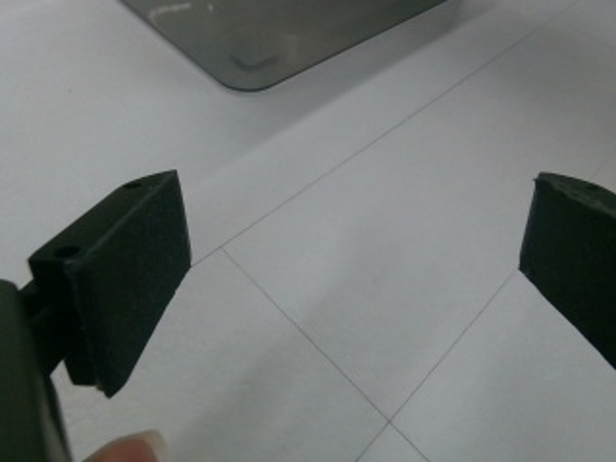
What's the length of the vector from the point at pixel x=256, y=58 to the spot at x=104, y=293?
approx. 0.206m
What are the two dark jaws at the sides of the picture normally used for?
They are normally used to grip and hold objects between them.
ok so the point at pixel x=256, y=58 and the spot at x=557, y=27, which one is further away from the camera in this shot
the spot at x=557, y=27
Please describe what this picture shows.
Two dark gripper jaws are open over a white surface with thin lines, with part of a flat grey object with a rounded corner at the top and a fingertip at the bottom left.
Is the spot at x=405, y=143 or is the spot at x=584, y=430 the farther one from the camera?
the spot at x=405, y=143
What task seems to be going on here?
The gripper is open and holding nothing, so it may be about to pick something up, but the exact task isn't clear.
